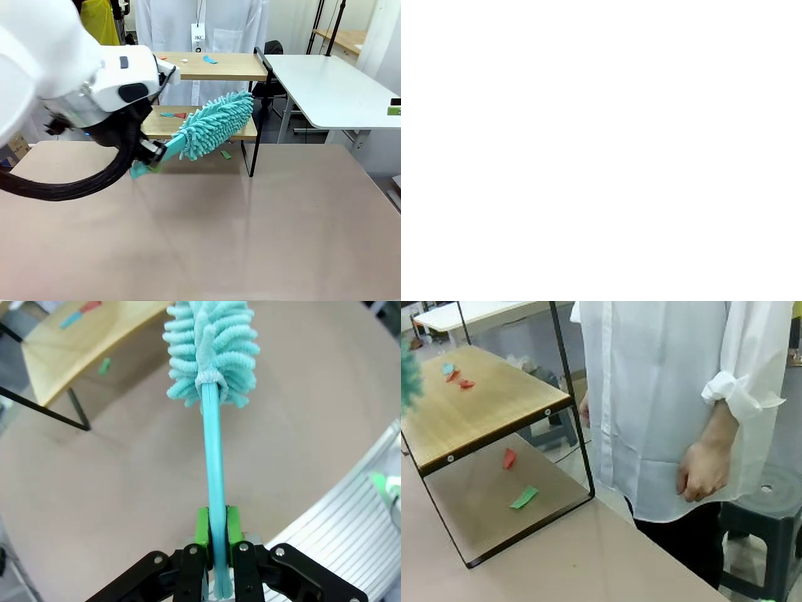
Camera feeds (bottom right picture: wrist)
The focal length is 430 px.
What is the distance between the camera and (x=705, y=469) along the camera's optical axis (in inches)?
25.17

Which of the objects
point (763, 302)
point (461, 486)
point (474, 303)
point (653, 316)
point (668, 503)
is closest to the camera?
point (763, 302)

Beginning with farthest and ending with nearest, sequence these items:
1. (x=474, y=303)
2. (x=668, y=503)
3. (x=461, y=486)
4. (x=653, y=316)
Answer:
(x=474, y=303) → (x=668, y=503) → (x=461, y=486) → (x=653, y=316)

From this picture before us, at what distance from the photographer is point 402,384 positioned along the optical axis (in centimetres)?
44.6

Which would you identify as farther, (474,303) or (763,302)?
(474,303)

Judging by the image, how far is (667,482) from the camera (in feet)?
2.552

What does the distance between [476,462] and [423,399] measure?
175 millimetres

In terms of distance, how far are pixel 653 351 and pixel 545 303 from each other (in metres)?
1.424

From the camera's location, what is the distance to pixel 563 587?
48.4 centimetres

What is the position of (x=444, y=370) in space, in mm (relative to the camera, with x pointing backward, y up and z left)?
(-719, 147, 275)

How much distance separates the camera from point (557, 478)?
674 mm

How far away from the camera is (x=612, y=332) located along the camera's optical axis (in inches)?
27.82

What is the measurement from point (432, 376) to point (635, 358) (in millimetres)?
345

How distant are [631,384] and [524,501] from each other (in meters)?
0.268

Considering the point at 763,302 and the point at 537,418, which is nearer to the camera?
the point at 537,418

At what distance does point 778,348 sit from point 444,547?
0.564 meters

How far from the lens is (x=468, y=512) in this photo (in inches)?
25.00

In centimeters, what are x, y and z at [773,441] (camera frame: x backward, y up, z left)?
(-218.5, 6.3, -92.1)

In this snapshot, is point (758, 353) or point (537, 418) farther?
point (758, 353)

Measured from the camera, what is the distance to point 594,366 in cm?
77.8

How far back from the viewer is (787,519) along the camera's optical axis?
111.4cm

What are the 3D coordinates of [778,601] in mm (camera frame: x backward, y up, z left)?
(-1245, -474, -570)

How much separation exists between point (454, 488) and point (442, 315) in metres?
1.637
